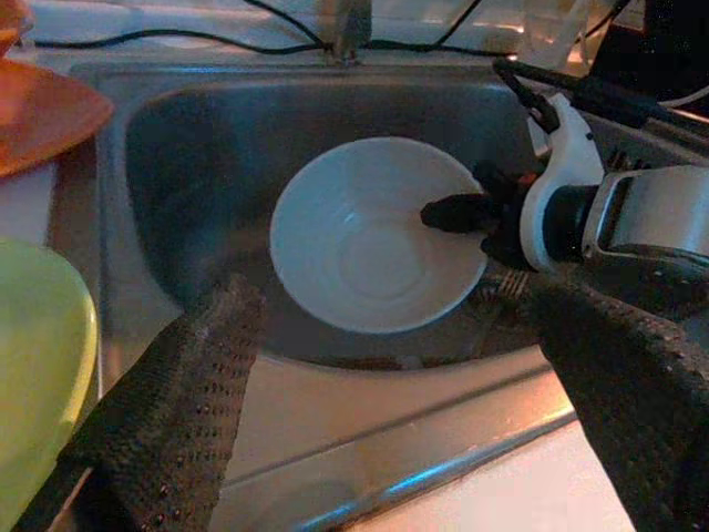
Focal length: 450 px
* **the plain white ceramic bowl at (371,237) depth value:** 35.6 cm
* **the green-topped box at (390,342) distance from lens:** not visible
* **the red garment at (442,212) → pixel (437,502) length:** not visible
